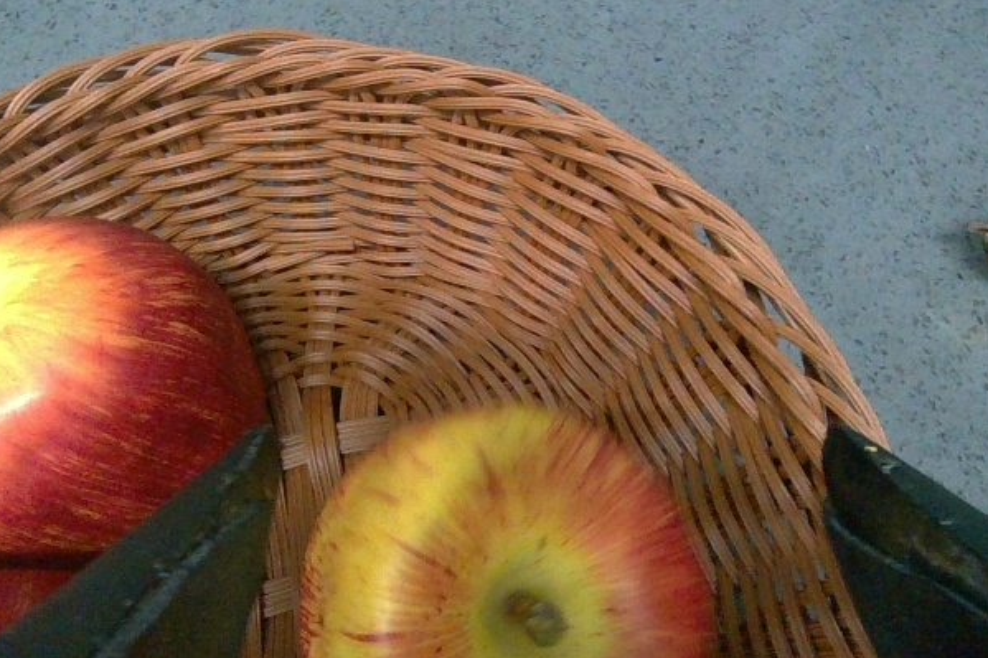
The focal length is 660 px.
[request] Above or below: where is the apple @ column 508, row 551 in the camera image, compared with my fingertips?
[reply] The apple @ column 508, row 551 appears below the fingertips in the camera image.
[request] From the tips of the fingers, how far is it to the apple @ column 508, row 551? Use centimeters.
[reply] Around 1.8 cm to the apple @ column 508, row 551.
